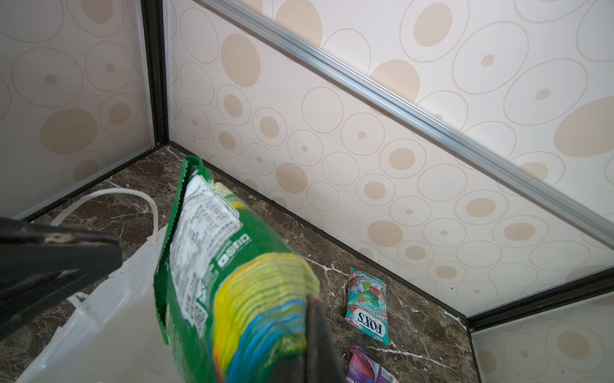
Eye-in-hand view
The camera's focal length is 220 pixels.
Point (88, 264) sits 4.5 inches from the camera.
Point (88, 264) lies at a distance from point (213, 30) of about 21.5 inches.
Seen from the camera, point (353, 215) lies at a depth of 26.4 inches.
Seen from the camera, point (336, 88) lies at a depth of 19.0 inches.
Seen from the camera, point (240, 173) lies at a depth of 28.2 inches.
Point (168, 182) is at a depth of 23.6 inches.
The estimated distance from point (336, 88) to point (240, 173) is 16.0 inches.
